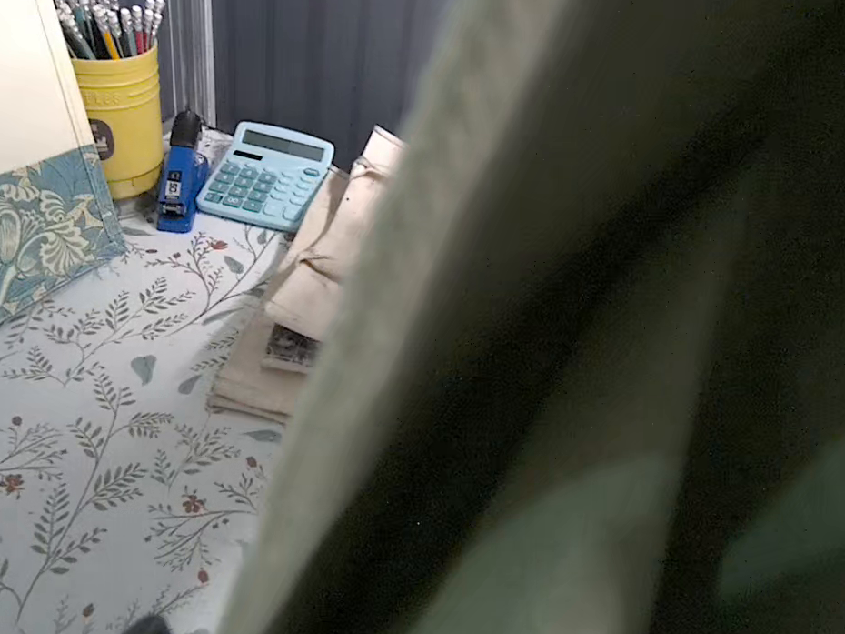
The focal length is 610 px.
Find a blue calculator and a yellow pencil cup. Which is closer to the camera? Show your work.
Blue calculator: at (271, 172), depth ~ 71.2 cm
Yellow pencil cup: at (119, 85), depth ~ 54.5 cm
Compare the depths: 54.5 < 71.2
Closer to the camera: yellow pencil cup
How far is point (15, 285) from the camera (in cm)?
50.5
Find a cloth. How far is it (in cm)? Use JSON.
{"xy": [301, 305], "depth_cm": 49.6}
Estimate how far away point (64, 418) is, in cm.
44.1
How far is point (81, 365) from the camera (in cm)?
48.1
